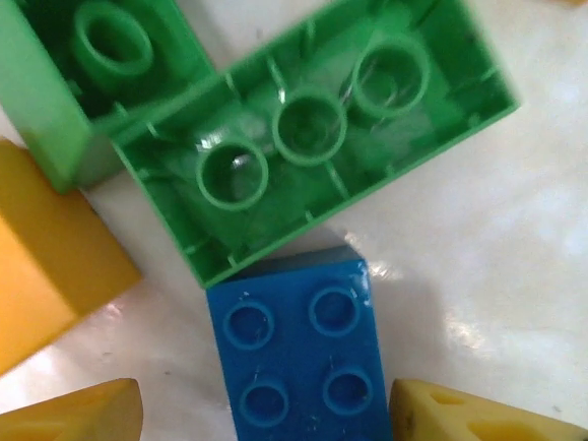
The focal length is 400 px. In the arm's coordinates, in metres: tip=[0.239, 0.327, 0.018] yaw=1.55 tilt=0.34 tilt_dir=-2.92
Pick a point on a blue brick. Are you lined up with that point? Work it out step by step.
Blue brick: pixel (296, 329)
Going straight down, the gripper lands at: (265, 399)
Offset right in the picture ≈ 0.007 m
Offset up in the picture ≈ 0.022 m
Picture right, in the arm's axes = (cos(yaw), sin(yaw)) = (cos(1.55), sin(1.55)) = (0.021, 1.000)
Picture up, in the arm's axes = (-sin(yaw), cos(yaw)) = (-1.000, 0.021)
Move = offset right · picture right + offset up · picture up = 0.007 · (0.021, 1.000) + 0.022 · (-1.000, 0.021) = (-0.022, 0.007) m
Goal = tip + move = (0.239, 0.327) + (-0.022, 0.007) = (0.217, 0.334) m
Distance to move = √((-0.022)² + 0.007²) = 0.023 m
Lined up (within 0.02 m)? 0.023 ≥ 0.02, so no
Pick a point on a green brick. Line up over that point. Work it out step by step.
Green brick: pixel (375, 85)
Going straight down, the gripper lands at: (265, 399)
Offset right in the picture ≈ 0.024 m
Offset up in the picture ≈ 0.071 m
Picture right, in the arm's axes = (cos(yaw), sin(yaw)) = (cos(1.55), sin(1.55)) = (0.021, 1.000)
Picture up, in the arm's axes = (-sin(yaw), cos(yaw)) = (-1.000, 0.021)
Move = offset right · picture right + offset up · picture up = 0.024 · (0.021, 1.000) + 0.071 · (-1.000, 0.021) = (-0.070, 0.025) m
Goal = tip + move = (0.239, 0.327) + (-0.070, 0.025) = (0.169, 0.352) m
Distance to move = √((-0.070)² + 0.025²) = 0.074 m
Lined up already (within 0.02 m)? 0.074 ≥ 0.02, so no
